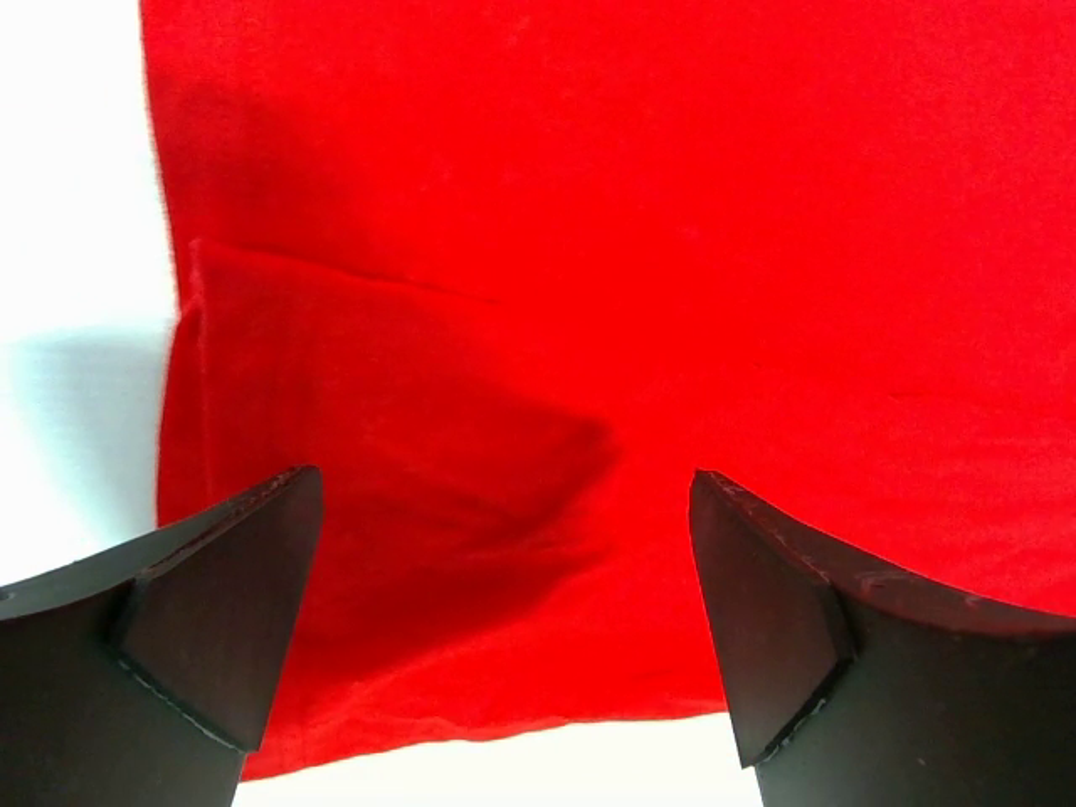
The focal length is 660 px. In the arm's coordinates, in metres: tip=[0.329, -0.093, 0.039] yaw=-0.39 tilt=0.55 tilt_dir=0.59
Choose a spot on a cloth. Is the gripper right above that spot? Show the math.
Cloth: at (525, 261)
Where the gripper would land: (475, 438)
Offset right in the image ≈ 0.013 m
Offset up in the image ≈ 0.044 m
Image right, in the arm's axes = (cos(yaw), sin(yaw)) = (cos(-0.39), sin(-0.39)) = (0.925, -0.380)
Image up, in the arm's axes = (-sin(yaw), cos(yaw)) = (0.380, 0.925)
Move = offset right · image right + offset up · image up = 0.013 · (0.925, -0.380) + 0.044 · (0.380, 0.925) = (0.029, 0.036) m
Target = tip + move = (0.329, -0.093) + (0.029, 0.036) = (0.358, -0.057) m
Distance to move = √(0.029² + 0.036²) = 0.046 m
Lined up (within 0.02 m)? 0.046 ≥ 0.02, so no
